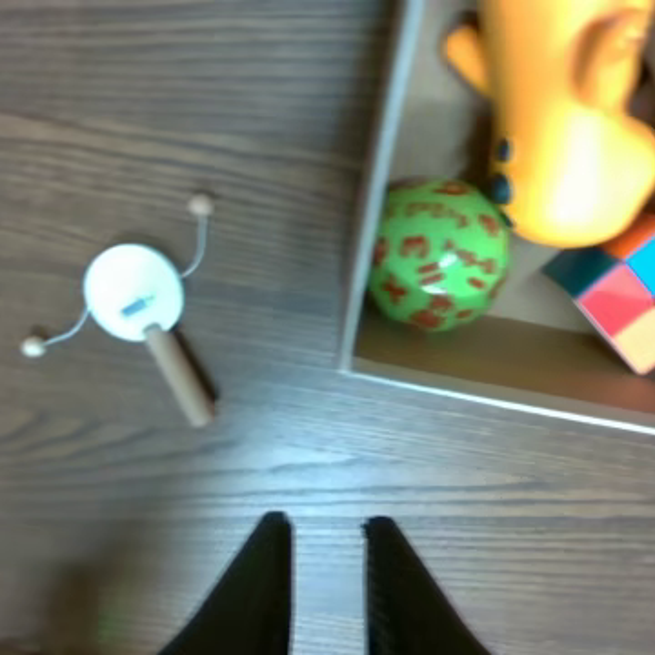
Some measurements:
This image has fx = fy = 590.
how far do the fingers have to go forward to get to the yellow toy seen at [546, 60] I'd say 15.5 cm.
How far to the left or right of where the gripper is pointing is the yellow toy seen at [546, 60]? Roughly 7.5 cm to the right.
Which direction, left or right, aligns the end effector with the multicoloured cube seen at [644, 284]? Hmm, right.
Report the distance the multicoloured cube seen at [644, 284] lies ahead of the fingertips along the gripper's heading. About 15.9 cm, forward only.
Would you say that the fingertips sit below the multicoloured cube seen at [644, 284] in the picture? Yes.
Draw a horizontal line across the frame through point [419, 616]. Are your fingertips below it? No.
